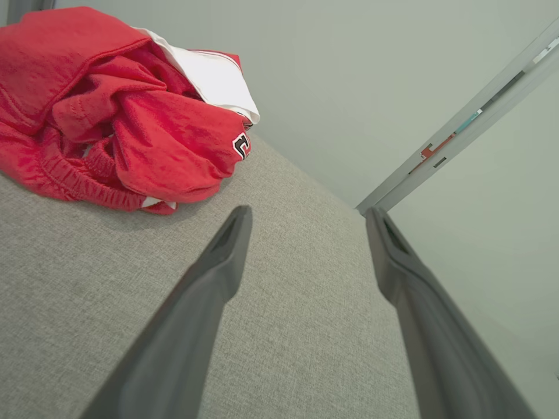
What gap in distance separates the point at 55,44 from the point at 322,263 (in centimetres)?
28.6

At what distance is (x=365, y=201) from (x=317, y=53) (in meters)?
0.40

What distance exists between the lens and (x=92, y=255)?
190 mm

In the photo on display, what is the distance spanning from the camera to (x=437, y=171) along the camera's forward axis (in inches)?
27.31

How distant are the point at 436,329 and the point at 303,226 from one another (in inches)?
10.85

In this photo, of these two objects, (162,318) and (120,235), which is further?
(120,235)

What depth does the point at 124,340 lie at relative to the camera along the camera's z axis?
0.561 ft

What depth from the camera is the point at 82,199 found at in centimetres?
20.0

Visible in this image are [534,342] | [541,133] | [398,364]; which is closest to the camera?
[398,364]

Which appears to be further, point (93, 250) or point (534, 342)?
point (534, 342)

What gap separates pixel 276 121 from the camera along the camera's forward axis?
71.9cm

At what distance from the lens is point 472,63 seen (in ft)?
1.84

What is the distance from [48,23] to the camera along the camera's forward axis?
19.3cm

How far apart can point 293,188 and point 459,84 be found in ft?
1.61

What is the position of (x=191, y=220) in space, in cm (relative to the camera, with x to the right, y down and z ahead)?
(-7.5, 0.9, 25.0)

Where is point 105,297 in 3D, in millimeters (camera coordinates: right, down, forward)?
(-106, 54, 179)

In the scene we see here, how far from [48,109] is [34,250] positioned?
0.09 meters

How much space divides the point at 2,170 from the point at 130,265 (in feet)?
0.35

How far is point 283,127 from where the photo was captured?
28.48 inches

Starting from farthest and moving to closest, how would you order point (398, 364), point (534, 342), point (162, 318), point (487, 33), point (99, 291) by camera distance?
point (534, 342), point (487, 33), point (398, 364), point (99, 291), point (162, 318)

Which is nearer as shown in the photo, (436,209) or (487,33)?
(487,33)

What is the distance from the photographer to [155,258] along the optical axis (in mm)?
211

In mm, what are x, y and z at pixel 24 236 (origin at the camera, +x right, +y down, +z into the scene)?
(-154, 16, 175)
